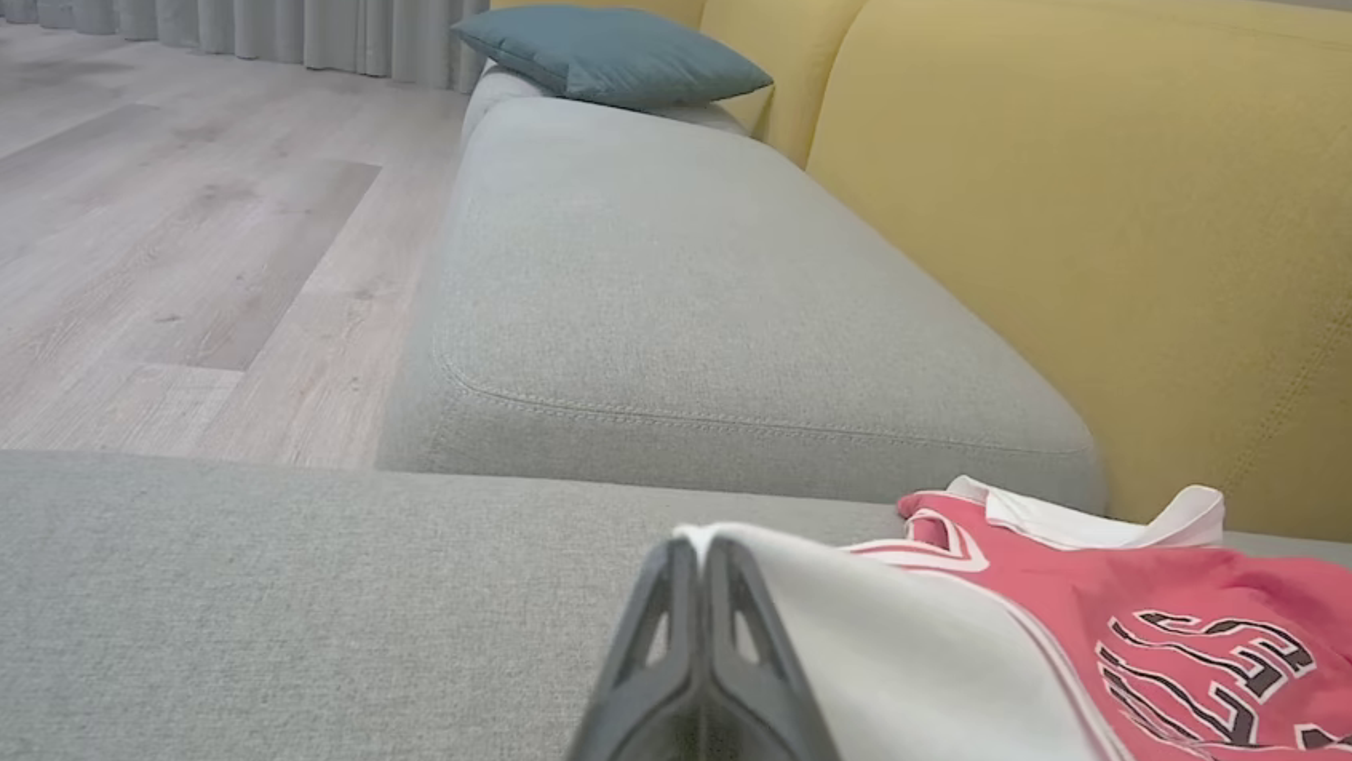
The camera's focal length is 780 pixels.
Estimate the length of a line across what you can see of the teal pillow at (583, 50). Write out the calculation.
Real span ≈ 65.3 cm
Endpoints: (454, 29), (770, 82)
Span in pixels = √((770 − 454)² + (82 − 29)²) = 320 px
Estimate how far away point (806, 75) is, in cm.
148.6
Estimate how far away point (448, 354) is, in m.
0.534
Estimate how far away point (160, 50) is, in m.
2.821
